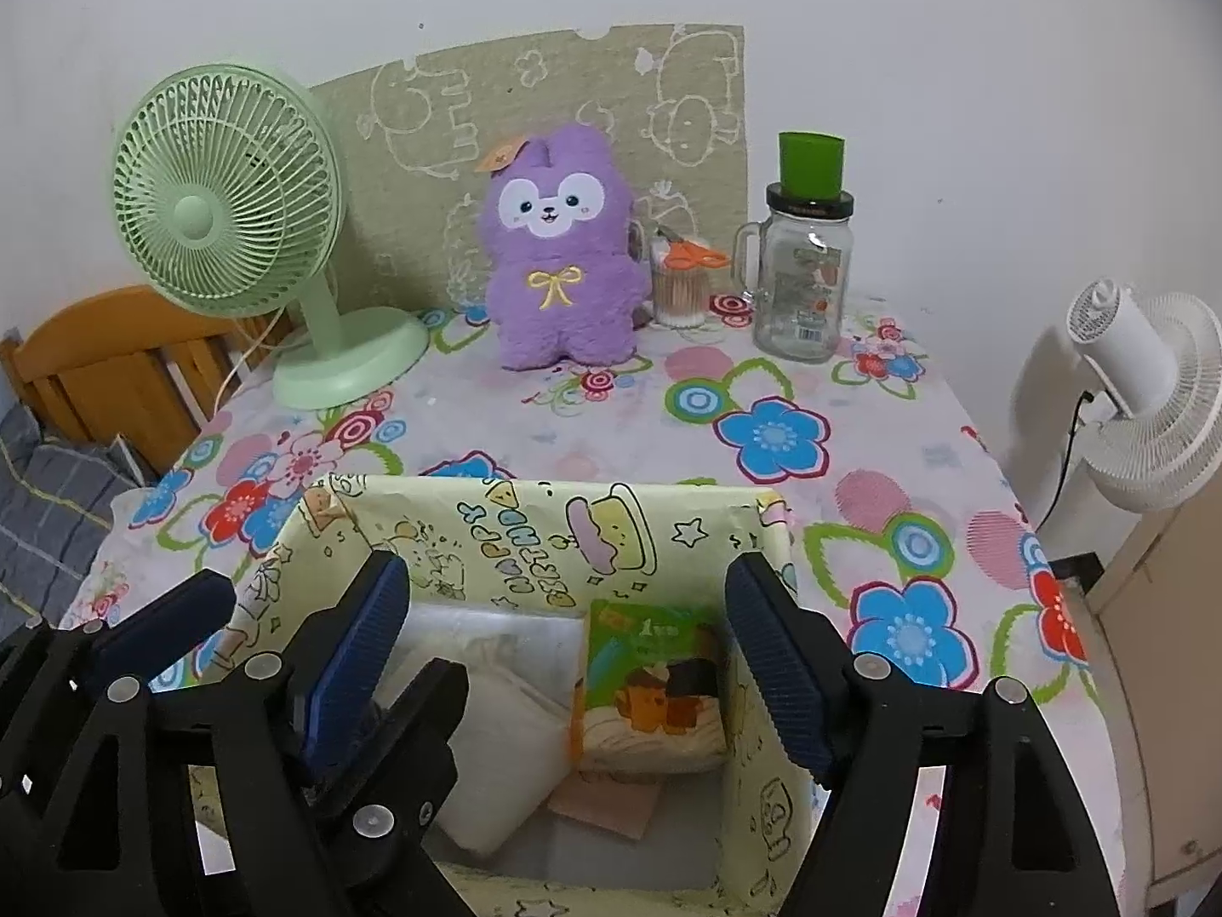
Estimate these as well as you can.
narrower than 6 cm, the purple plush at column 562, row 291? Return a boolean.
false
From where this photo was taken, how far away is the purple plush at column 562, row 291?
41.4 cm
